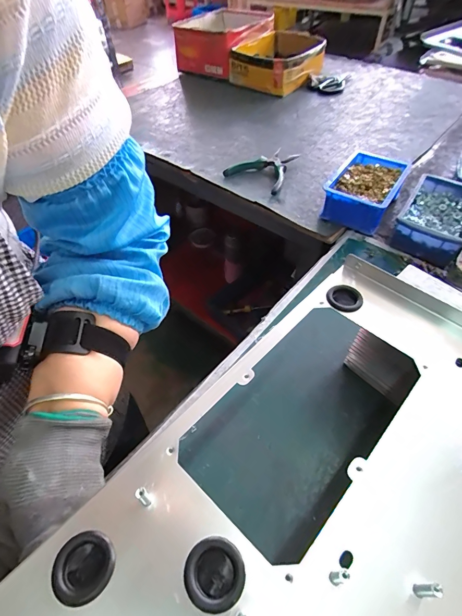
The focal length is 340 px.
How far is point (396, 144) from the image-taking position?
71.2 centimetres

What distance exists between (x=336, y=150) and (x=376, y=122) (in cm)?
17.0

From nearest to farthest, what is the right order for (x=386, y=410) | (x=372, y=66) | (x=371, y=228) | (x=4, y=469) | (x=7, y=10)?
(x=7, y=10) → (x=4, y=469) → (x=386, y=410) → (x=371, y=228) → (x=372, y=66)

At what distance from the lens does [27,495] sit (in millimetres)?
208

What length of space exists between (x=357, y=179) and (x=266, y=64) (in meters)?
0.461

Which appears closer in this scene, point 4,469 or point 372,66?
point 4,469

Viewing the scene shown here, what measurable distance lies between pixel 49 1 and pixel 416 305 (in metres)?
0.312

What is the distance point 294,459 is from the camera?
12.57 inches

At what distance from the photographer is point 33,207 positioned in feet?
0.814

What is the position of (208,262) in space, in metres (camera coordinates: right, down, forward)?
(-0.079, -0.159, 1.180)

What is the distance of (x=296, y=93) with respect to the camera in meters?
0.841

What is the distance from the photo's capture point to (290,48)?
0.896 metres

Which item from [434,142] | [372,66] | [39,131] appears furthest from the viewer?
[372,66]

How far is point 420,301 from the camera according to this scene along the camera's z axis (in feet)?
0.941

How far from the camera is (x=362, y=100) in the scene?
0.817 meters

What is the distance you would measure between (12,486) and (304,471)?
0.761 ft

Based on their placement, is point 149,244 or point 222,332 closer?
point 149,244

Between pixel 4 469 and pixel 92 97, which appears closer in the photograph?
pixel 92 97

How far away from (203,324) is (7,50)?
0.950 meters

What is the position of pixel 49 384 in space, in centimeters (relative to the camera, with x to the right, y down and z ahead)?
(-13.7, 5.8, 25.6)

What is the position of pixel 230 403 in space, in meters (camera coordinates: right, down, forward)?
(0.000, 0.099, 0.354)

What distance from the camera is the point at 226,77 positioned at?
2.960ft

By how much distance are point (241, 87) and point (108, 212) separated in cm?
80.8
